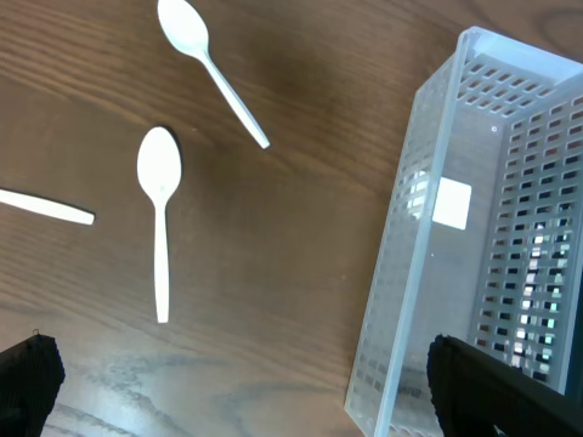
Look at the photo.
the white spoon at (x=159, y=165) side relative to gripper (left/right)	left
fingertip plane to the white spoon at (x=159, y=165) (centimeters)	26.4
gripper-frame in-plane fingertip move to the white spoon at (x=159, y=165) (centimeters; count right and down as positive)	(-7.1, 3.9)
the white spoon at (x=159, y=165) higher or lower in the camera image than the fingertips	higher
